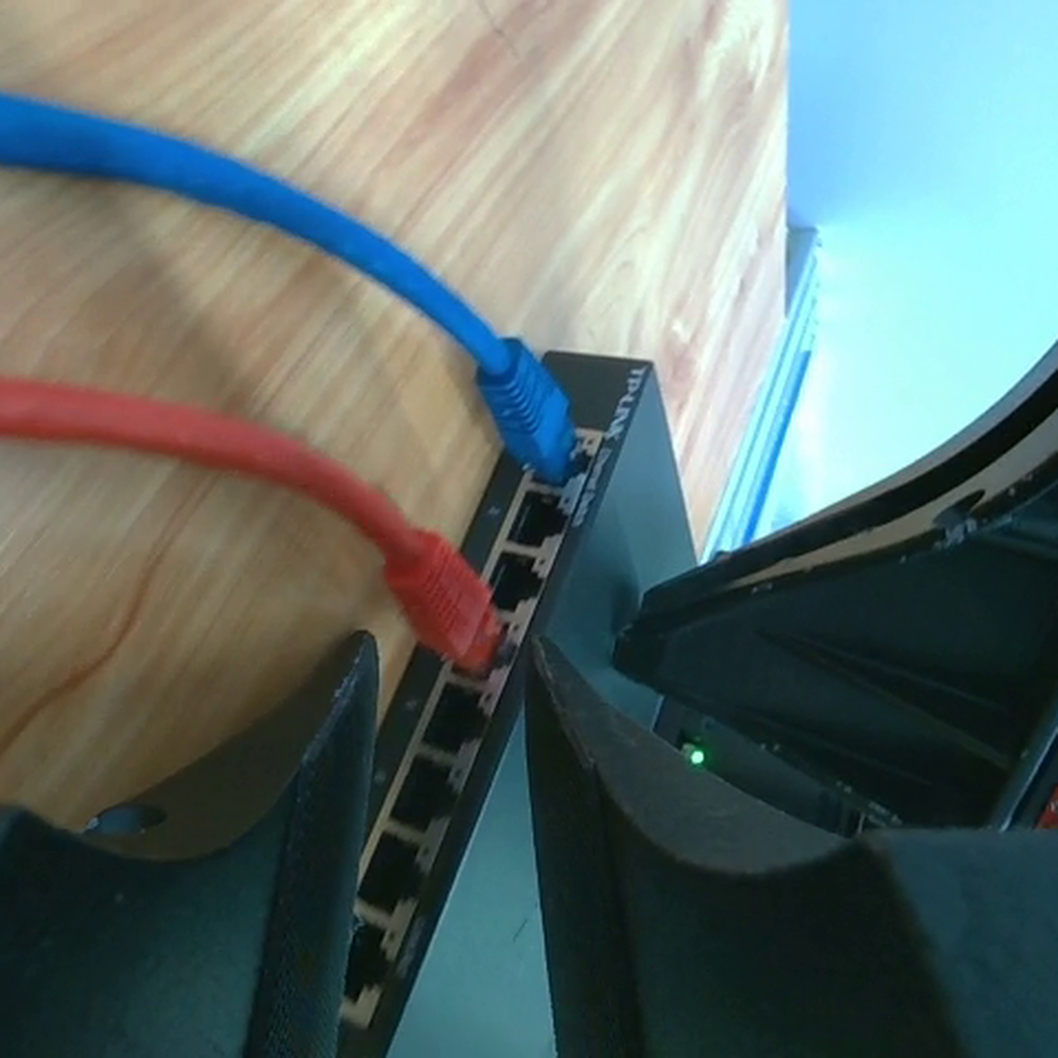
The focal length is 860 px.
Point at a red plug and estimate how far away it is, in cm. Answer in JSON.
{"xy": [446, 600], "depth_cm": 14.4}
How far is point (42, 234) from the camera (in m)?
0.085
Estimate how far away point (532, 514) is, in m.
0.175
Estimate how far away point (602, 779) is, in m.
0.086
